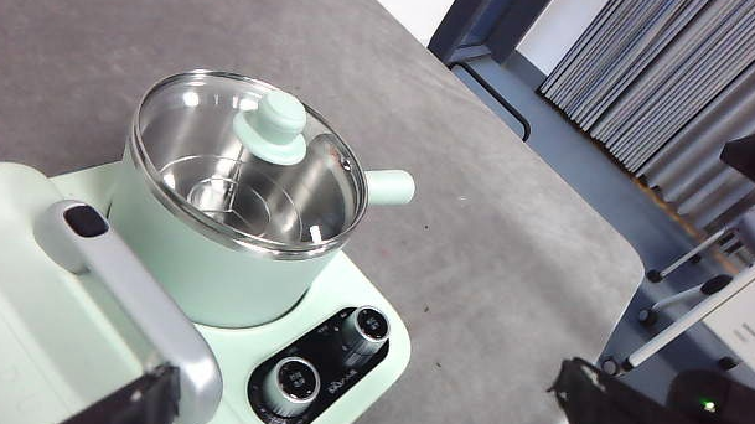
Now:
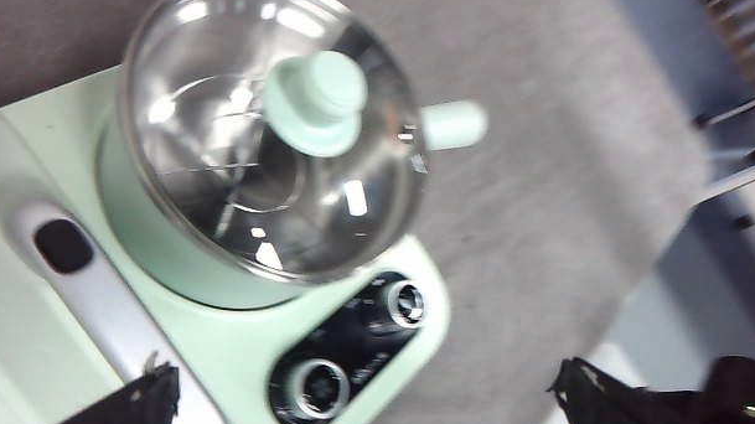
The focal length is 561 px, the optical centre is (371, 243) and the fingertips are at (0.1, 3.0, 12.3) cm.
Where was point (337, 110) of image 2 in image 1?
[288, 123]
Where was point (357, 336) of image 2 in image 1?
[328, 351]
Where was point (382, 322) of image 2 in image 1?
[350, 341]
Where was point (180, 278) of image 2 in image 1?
[183, 291]
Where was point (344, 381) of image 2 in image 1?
[317, 378]
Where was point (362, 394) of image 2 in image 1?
[338, 401]
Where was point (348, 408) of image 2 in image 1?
[325, 412]
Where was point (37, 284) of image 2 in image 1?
[61, 273]
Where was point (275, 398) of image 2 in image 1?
[256, 399]
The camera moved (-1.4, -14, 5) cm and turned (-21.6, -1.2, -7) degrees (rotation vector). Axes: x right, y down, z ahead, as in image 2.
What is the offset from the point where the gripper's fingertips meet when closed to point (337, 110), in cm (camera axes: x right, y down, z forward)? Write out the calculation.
Same point in image 1: (288, 123)
Lens distortion: small
Corrected for the turn = (288, 123) rotated by (21.6, 1.2, 7) degrees = (319, -141)
Parallax in y = -141 - 110 = -251 px
Pixels from centre = -141 - 243 = -384 px
Depth = (focal length * move down - pixels from centre * move ahead) / parallax = (561 * (-14) - (-384) * 5) / (-251) = (-7854 - (-1920)) / (-251) = -5934 / (-251) = 23.6 cm
Right of the camera = (x - centre x) * depth / focal length = (337 - 371) * 23.6 / 561 = -1.4 cm
Down from the camera = (y - centre y) * depth / focal length = (110 - 243) * 23.6 / 561 = -5.6 cm
From the fingertips = (right, down, depth) - fingertips = (-1.4, -5.6, 23.6) - (0.1, 3.0, 12.3) = (-1.5, -8.6, 11.3) cm
If I closed now, would that point be between the fingertips? no
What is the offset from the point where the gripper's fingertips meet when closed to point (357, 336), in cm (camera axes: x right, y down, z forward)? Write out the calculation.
Same point in image 1: (328, 351)
Lens distortion: small
Corrected for the turn = (328, 351) rotated by (21.6, 1.2, 7) degrees = (340, 132)
Parallax in y = 132 - 336 = -204 px
Pixels from centre = 132 - 243 = -111 px
Depth = (focal length * move down - pixels from centre * move ahead) / parallax = (561 * (-14) - (-111) * 5) / (-204) = (-7854 - (-555)) / (-204) = -7299 / (-204) = 35.8 cm
Right of the camera = (x - centre x) * depth / focal length = (357 - 371) * 35.8 / 561 = -0.9 cm
Down from the camera = (y - centre y) * depth / focal length = (336 - 243) * 35.8 / 561 = 5.9 cm
From the fingertips = (right, down, depth) - fingertips = (-0.9, 5.9, 35.8) - (0.1, 3.0, 12.3) = (-1.0, 2.9, 23.5) cm
If I closed now, would that point be between the fingertips? no
